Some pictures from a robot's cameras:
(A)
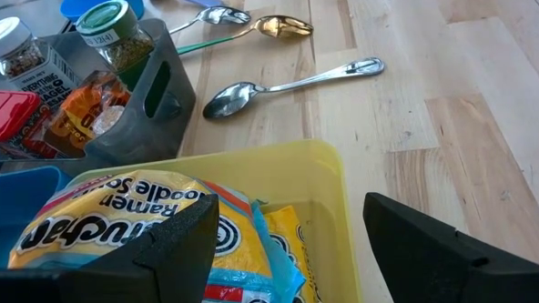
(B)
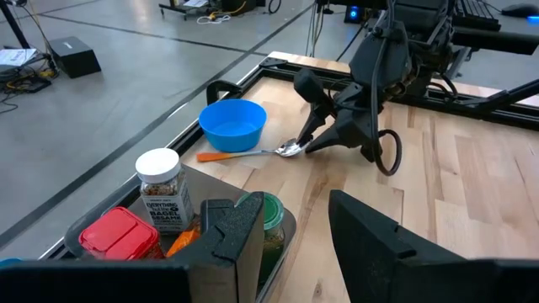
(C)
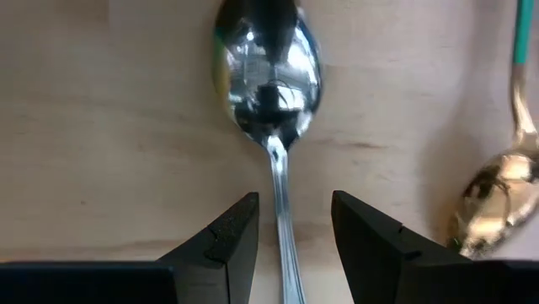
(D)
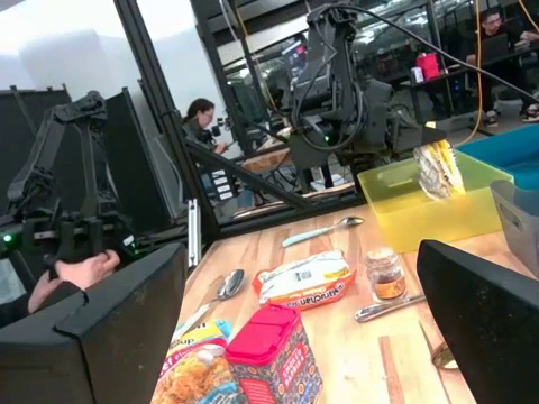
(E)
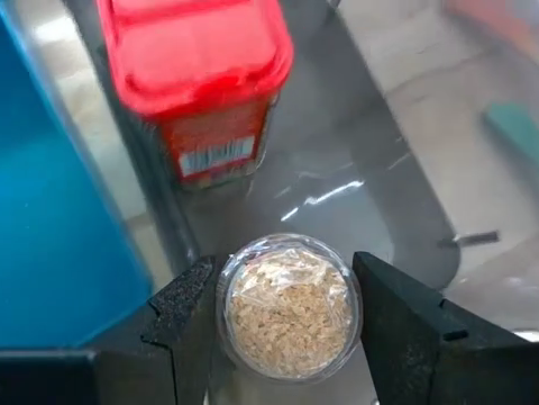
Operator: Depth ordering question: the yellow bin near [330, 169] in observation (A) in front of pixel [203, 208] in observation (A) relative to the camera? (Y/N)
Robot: N
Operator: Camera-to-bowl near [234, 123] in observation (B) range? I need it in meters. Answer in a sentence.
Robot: The bowl near [234, 123] in observation (B) sits about 0.529m away.
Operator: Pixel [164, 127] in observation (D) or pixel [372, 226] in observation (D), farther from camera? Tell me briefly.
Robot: pixel [164, 127] in observation (D)
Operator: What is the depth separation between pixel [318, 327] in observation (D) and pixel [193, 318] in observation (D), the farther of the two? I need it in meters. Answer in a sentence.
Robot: Depth difference is 0.103m.
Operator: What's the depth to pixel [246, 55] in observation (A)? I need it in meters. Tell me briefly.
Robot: Roughly 0.338m.
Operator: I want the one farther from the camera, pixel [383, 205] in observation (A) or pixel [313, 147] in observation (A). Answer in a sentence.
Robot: Pixel [313, 147] in observation (A) is the more distant one.
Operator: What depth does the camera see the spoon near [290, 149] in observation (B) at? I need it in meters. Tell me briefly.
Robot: Roughly 0.474m from the viewpoint.
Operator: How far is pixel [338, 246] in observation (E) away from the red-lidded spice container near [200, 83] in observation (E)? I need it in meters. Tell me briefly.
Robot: Looks like 0.109m.
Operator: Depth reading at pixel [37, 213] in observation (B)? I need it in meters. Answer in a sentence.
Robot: I'd say 1.479m.
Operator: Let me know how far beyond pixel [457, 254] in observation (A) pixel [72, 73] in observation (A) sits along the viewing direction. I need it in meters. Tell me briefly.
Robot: 0.245m.
